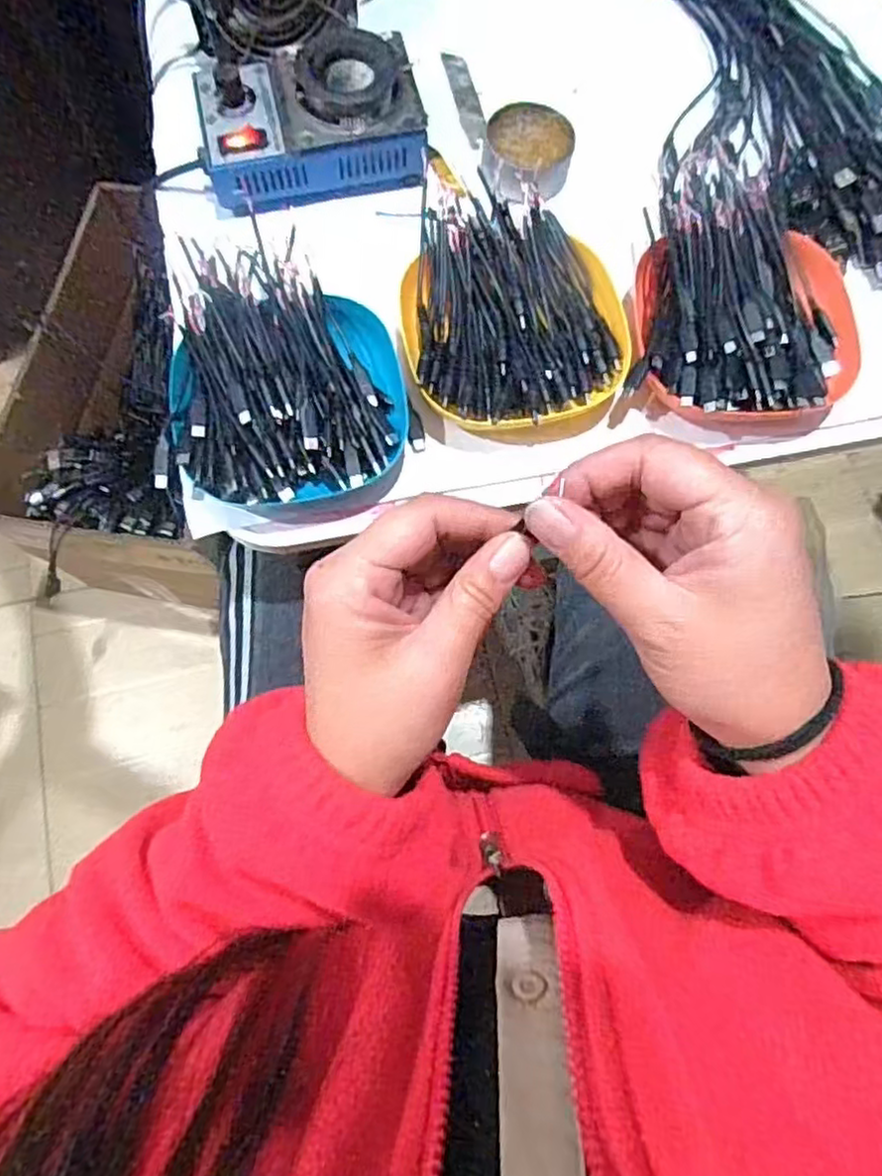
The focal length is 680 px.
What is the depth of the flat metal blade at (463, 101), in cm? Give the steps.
Opposite edges: (448, 52), (478, 150)
True span ≈ 7.8 cm
Span in the image = √((478 − 448)² + (150 − 52)²) = 102 px
Distance = focal length × true span ÷ span in the image = 680 × 7.8 ÷ 102 = 52.0 cm
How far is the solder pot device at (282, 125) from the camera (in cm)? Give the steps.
Opposite edges: (201, 133), (419, 98)
True span ≈ 15.2 cm
Span in the image = √((419 − 201)² + (133 − 98)²) = 221 px
Distance = focal length × true span ÷ span in the image = 680 × 15.2 ÷ 221 = 46.8 cm
